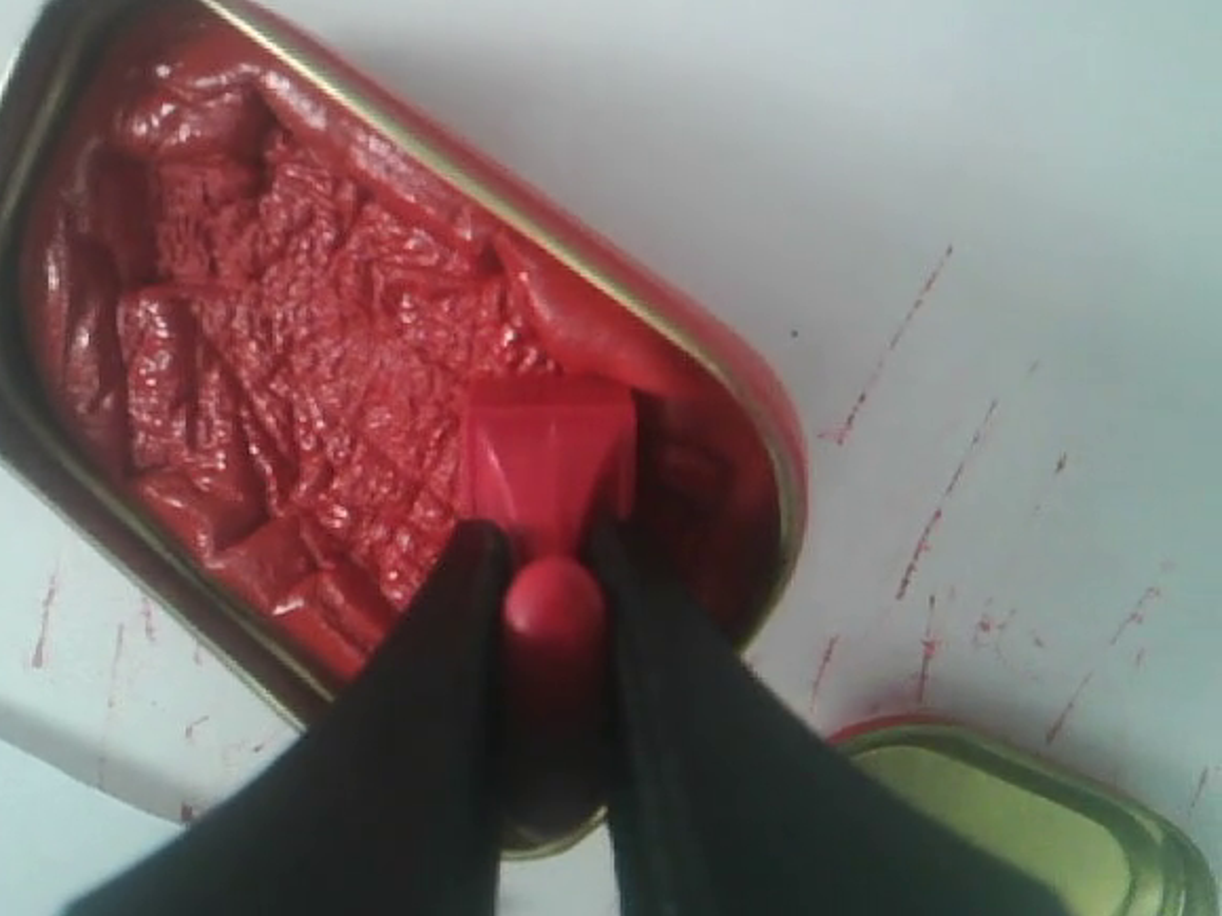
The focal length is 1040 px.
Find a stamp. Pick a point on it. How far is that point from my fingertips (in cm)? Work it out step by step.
Where the fingertips would meet: at (539, 649), depth ≈ 12.0 cm
Stamp: at (549, 456), depth ≈ 11.3 cm
Ahead = object depth - fingertip depth = 11.3 - 12.0 = -0.7 cm
Right of the fingertips ≈ 0.1 cm
Down from the fingertips ≈ -2.3 cm
Total distance = sqrt(ahead^2 + right^2 + down^2) = sqrt((-0.7)^2 + 0.1^2 + (-2.3)^2) = 2.4 cm
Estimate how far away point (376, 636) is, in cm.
14.7
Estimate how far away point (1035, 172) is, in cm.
17.7
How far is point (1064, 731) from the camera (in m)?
0.19
